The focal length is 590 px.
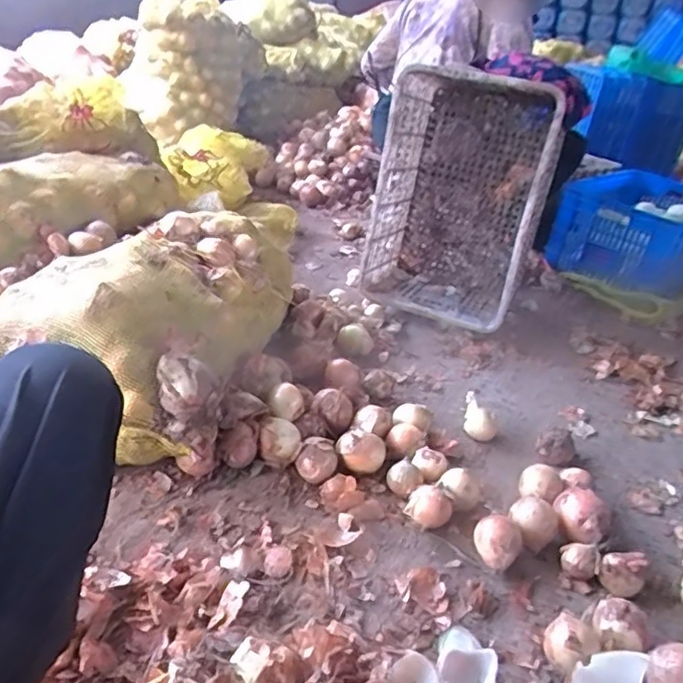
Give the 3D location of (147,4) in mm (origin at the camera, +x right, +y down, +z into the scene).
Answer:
(-683, -1185, 2084)

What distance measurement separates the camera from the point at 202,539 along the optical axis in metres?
0.807

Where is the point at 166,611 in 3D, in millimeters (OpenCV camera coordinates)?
(-206, 317, 696)

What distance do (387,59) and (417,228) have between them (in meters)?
0.510

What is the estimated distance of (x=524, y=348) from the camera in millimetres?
1364

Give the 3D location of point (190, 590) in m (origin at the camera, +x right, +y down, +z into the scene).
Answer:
(-0.184, 0.302, 0.719)

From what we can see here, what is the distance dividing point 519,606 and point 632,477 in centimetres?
37.9

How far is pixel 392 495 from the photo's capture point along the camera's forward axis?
911 millimetres

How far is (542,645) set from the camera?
713 millimetres

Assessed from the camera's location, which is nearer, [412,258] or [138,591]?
[138,591]

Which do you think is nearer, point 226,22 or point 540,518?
point 540,518

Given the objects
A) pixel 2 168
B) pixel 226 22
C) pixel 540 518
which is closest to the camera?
pixel 540 518

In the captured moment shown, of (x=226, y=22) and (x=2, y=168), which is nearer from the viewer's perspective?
(x=2, y=168)

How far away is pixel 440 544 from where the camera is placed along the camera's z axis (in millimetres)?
847

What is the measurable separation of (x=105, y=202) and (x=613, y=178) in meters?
1.534

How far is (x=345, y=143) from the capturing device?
214.5cm

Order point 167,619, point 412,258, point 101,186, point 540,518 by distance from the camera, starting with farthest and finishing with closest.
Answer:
point 412,258
point 101,186
point 540,518
point 167,619

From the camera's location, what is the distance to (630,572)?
2.562 feet

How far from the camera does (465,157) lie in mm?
1486

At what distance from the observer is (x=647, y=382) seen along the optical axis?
4.158 feet

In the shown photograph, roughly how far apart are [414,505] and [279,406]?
0.265 metres

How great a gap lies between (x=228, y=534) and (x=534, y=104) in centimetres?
106.2

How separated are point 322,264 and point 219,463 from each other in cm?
86.3
